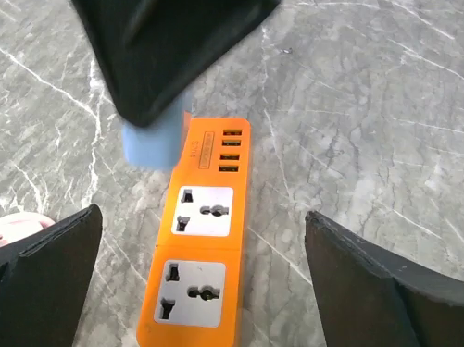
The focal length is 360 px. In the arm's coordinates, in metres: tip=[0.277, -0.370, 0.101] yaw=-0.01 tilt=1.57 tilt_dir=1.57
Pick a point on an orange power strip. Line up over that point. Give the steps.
Orange power strip: at (200, 257)
Going straight down, the gripper lands at: (217, 274)
Offset right in the image ≈ -0.010 m
Offset up in the image ≈ 0.010 m
Image right, in the arm's axes = (cos(yaw), sin(yaw)) = (cos(-0.01), sin(-0.01)) = (1.000, -0.010)
Image up, in the arm's axes = (-sin(yaw), cos(yaw)) = (0.010, 1.000)
Move = offset right × image right + offset up × image up = -0.010 × (1.000, -0.010) + 0.010 × (0.010, 1.000) = (-0.010, 0.010) m
New position = tip + move = (0.277, -0.370) + (-0.010, 0.010) = (0.267, -0.360) m
Length of the move = √((-0.010)² + 0.010²) = 0.014 m
Lined up already (within 0.02 m)? 0.014 < 0.02, so yes
